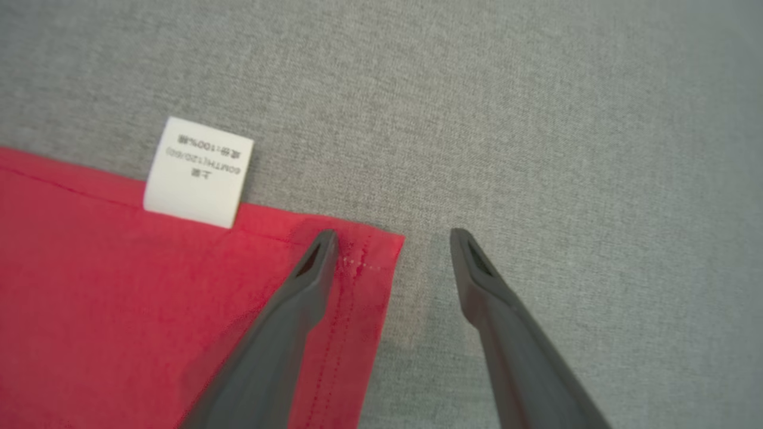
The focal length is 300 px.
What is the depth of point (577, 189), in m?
0.144
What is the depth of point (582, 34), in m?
0.157
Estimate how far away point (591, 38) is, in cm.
15.9
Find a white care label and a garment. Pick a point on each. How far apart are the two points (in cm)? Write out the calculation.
White care label: pixel (194, 185), depth ≈ 9.4 cm
Garment: pixel (136, 286), depth ≈ 9.5 cm
Offset in the image plane ≈ 3.9 cm
Depth offset = 9.5 - 9.4 = 0.1 cm
Straight-line distance = √(offset in the image plane² + depth offset²) = √(3.9² + 0.1²) = 3.9 cm
